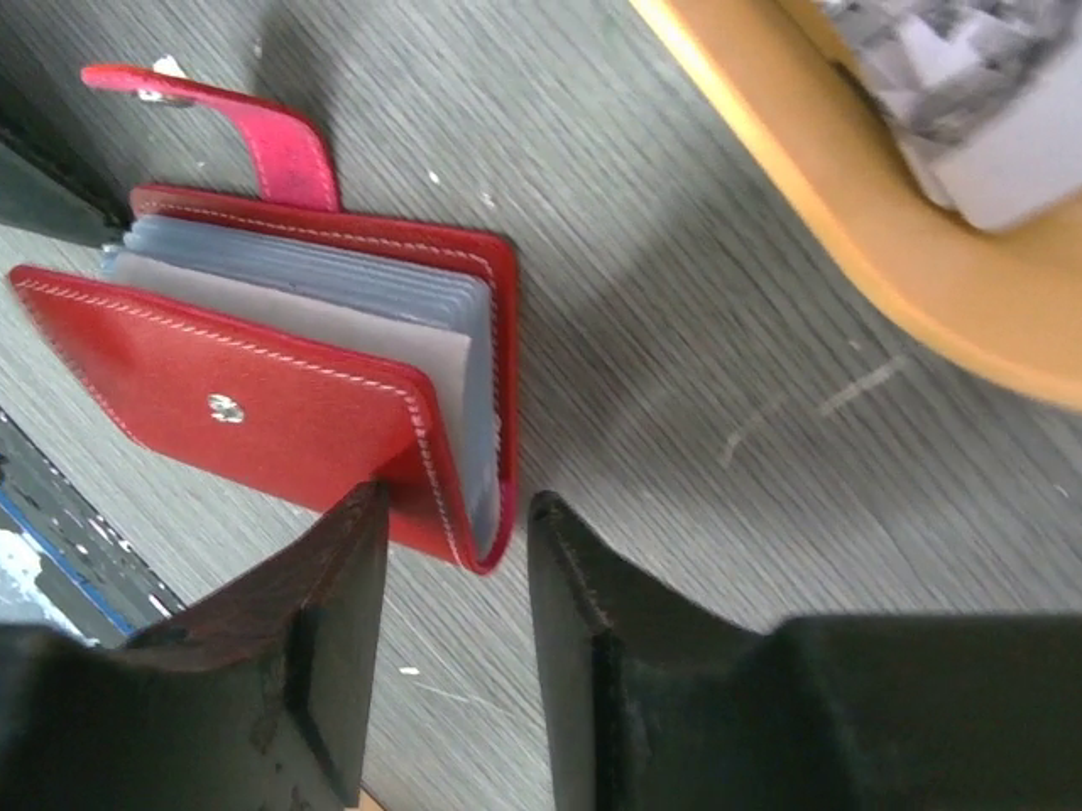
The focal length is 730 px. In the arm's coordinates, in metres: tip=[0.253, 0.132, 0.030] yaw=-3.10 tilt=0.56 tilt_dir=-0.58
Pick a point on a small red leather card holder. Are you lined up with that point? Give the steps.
Small red leather card holder: pixel (306, 418)
Where the gripper would land: (454, 502)
Error right in the picture ≈ -0.026 m
Error up in the picture ≈ 0.019 m
Picture right, in the arm's axes = (cos(yaw), sin(yaw)) = (cos(-3.10), sin(-3.10)) = (-0.999, -0.042)
Picture up, in the arm's axes = (-sin(yaw), cos(yaw)) = (0.042, -0.999)
Move = error right · picture right + error up · picture up = -0.026 · (-0.999, -0.042) + 0.019 · (0.042, -0.999) = (0.027, -0.018) m
Goal = tip + move = (0.253, 0.132) + (0.027, -0.018) = (0.280, 0.114) m
Distance to move = √(0.027² + (-0.018)²) = 0.032 m
Lined up (within 0.02 m)? 0.032 ≥ 0.02, so no
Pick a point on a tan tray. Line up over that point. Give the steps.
Tan tray: pixel (1054, 303)
Where the gripper would land: (454, 502)
Error right in the picture ≈ 0.080 m
Error up in the picture ≈ 0.062 m
Picture right, in the arm's axes = (cos(yaw), sin(yaw)) = (cos(-3.10), sin(-3.10)) = (-0.999, -0.042)
Picture up, in the arm's axes = (-sin(yaw), cos(yaw)) = (0.042, -0.999)
Move = error right · picture right + error up · picture up = 0.080 · (-0.999, -0.042) + 0.062 · (0.042, -0.999) = (-0.077, -0.065) m
Goal = tip + move = (0.253, 0.132) + (-0.077, -0.065) = (0.176, 0.067) m
Distance to move = √((-0.077)² + (-0.065)²) = 0.101 m
Lined up to begin with (within 0.02 m)? 0.101 ≥ 0.02, so no
